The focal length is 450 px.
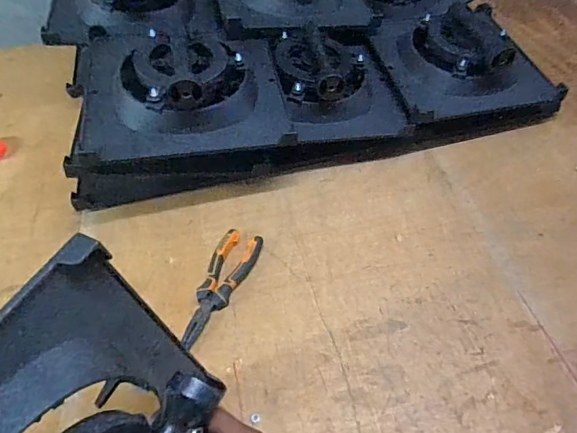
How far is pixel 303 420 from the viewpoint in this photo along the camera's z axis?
0.553 meters

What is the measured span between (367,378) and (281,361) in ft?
0.371

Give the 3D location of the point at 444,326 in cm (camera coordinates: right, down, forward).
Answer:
(21.4, 15.0, 60.1)

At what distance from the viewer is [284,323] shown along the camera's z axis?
629 millimetres

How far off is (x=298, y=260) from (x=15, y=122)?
658 mm

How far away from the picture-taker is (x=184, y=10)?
866 mm

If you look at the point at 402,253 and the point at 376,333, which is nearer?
the point at 376,333

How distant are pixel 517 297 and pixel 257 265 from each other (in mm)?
379

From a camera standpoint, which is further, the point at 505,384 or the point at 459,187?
the point at 459,187

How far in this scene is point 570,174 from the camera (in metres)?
0.739

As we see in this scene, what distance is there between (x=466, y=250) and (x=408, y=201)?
0.406 ft

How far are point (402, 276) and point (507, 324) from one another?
0.156 meters

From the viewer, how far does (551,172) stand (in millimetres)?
745

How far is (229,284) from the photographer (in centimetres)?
64.5

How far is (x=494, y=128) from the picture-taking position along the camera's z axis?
30.67 inches

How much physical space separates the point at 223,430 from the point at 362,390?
210 mm

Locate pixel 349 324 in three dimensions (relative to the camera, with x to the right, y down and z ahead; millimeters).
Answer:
(86, 148, 619)

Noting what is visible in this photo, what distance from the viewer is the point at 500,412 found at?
53.5 cm

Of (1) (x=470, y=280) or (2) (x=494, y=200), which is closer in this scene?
(1) (x=470, y=280)

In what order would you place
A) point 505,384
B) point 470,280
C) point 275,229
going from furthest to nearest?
point 275,229 > point 470,280 > point 505,384

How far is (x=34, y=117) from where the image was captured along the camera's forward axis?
928 mm

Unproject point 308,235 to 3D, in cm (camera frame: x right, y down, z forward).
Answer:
(3.4, 2.9, 70.9)

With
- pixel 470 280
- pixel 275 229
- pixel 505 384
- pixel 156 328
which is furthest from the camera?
pixel 275 229
